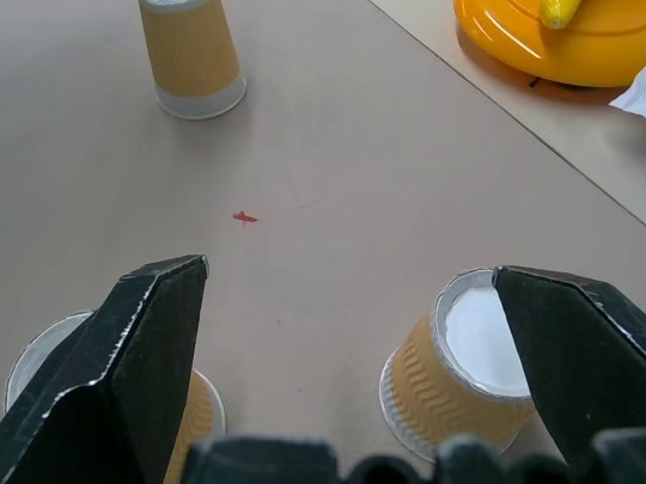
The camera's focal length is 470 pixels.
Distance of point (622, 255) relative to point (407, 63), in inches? 9.0 inches.
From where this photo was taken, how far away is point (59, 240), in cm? 29.2 centimeters.
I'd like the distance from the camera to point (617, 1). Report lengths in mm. 374 millimeters.
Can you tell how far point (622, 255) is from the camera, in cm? 29.4 centimeters.
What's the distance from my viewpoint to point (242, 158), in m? 0.339 meters.
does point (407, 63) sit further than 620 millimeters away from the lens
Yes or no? No.
